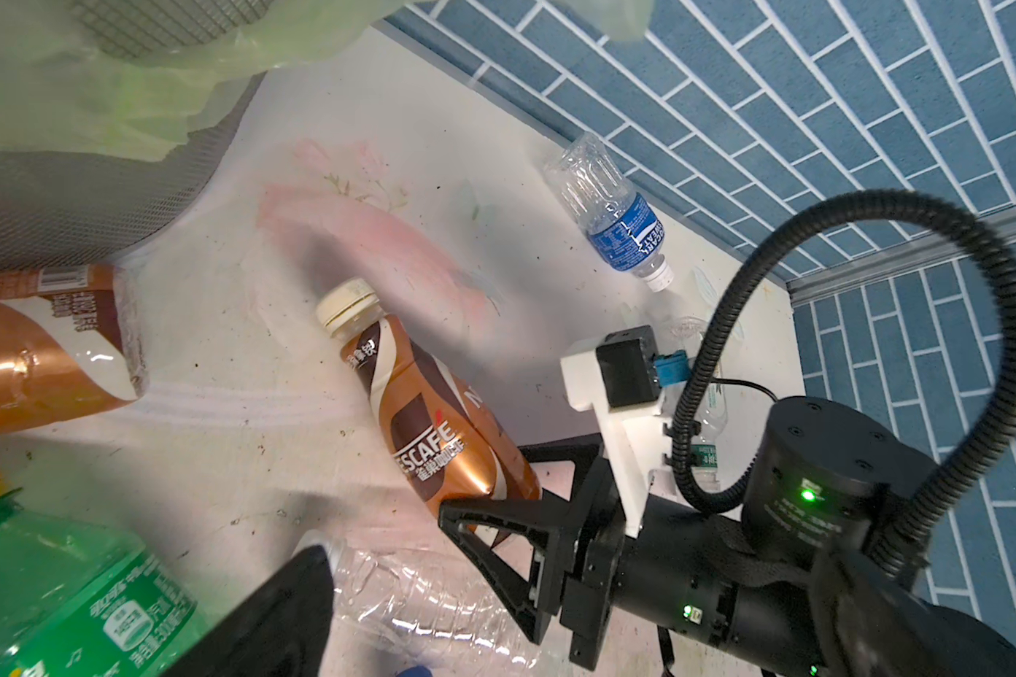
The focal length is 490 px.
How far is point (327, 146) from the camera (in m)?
0.347
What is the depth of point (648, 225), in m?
0.473
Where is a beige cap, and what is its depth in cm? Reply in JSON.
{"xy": [352, 295], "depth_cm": 28.8}
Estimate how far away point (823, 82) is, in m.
0.481
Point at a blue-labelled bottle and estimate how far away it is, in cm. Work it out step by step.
Pixel: (615, 216)
Edges: (587, 238), (643, 197)
Span in pixels = √((643 - 587)² + (238 - 197)²) = 69 px
True span ≈ 6.6 cm
Depth = focal length × true span / span in pixels = 490 × 6.6 / 69 = 46.9 cm
